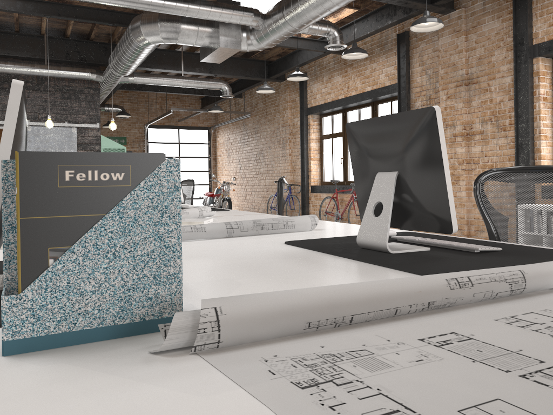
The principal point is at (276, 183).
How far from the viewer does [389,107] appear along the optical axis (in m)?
9.08

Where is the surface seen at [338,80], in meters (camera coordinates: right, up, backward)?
(1.30, 2.17, -10.09)

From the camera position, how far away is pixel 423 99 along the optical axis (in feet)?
26.0

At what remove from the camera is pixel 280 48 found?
11242 mm

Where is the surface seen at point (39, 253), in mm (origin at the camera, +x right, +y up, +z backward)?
(-371, -110, -749)

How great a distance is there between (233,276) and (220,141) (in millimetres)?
15281

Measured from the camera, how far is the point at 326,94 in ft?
34.4

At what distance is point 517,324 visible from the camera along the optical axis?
0.83 metres

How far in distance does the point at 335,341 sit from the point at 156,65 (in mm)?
10671

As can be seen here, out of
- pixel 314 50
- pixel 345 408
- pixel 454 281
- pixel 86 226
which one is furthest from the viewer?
pixel 314 50

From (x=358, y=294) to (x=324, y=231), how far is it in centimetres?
157

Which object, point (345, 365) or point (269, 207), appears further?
point (269, 207)

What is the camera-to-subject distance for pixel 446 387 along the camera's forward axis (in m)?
0.59

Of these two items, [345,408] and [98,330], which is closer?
[345,408]

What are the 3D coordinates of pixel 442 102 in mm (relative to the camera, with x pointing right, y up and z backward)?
(2591, 1257, -7488)

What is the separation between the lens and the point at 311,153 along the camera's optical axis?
11121mm

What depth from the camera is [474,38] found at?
699 cm

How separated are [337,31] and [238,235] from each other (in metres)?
5.51

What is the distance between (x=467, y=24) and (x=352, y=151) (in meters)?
6.19

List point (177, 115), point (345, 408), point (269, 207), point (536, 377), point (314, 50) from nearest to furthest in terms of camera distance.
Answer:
point (345, 408) → point (536, 377) → point (314, 50) → point (269, 207) → point (177, 115)

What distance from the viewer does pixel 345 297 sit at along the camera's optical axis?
0.84 meters

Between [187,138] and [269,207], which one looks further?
[187,138]

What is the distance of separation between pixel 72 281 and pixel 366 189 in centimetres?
129
